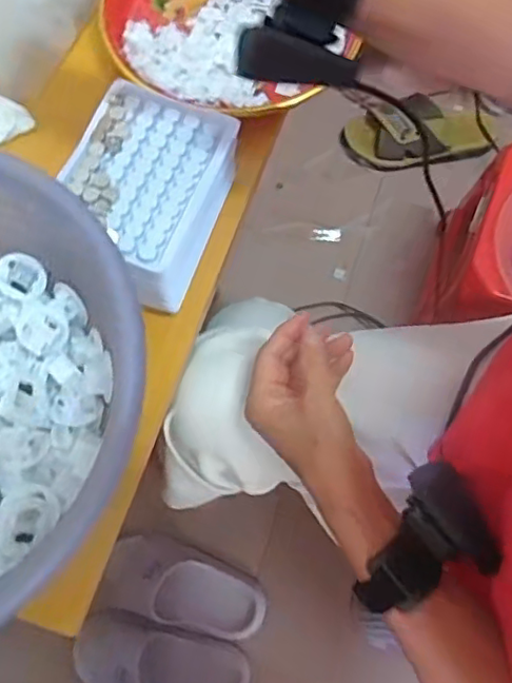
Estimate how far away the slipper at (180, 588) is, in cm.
83.8
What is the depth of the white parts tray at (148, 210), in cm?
45.4
